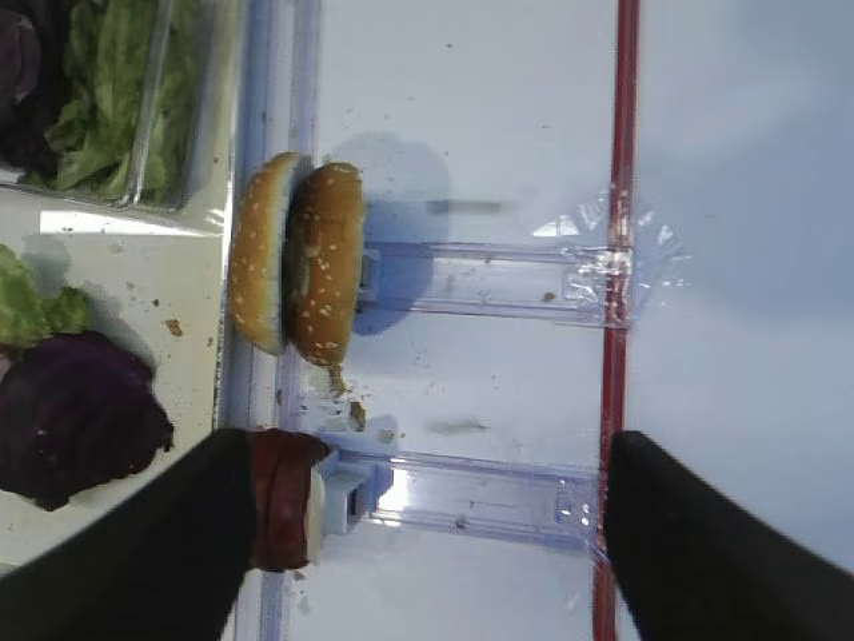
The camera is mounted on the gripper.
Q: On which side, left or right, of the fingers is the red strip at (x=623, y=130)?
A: right
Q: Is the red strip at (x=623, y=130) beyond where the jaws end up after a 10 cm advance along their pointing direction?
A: Yes
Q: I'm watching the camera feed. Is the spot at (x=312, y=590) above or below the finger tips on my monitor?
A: Below
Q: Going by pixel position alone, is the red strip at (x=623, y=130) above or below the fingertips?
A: Above
